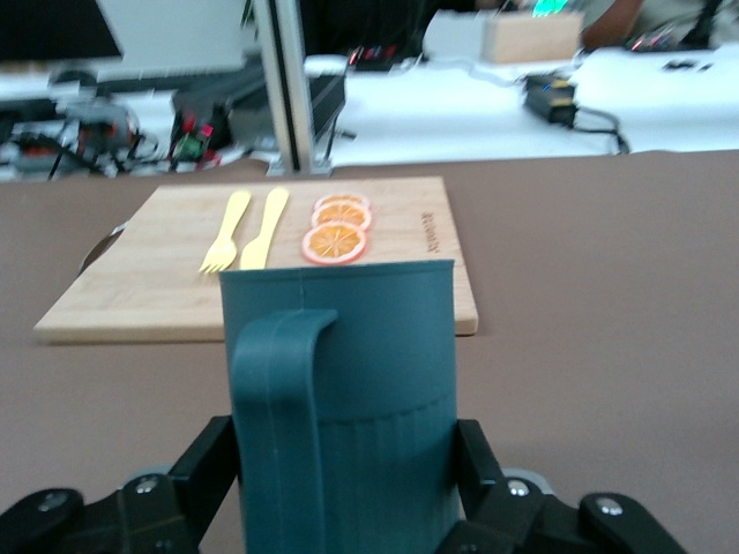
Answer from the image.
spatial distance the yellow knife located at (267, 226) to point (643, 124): 60.6 centimeters
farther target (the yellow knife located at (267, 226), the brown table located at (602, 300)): the yellow knife
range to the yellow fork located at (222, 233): 41.0 centimeters
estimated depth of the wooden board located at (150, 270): 38.2 centimeters
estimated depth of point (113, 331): 33.0 centimeters
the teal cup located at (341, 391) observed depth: 11.3 centimeters
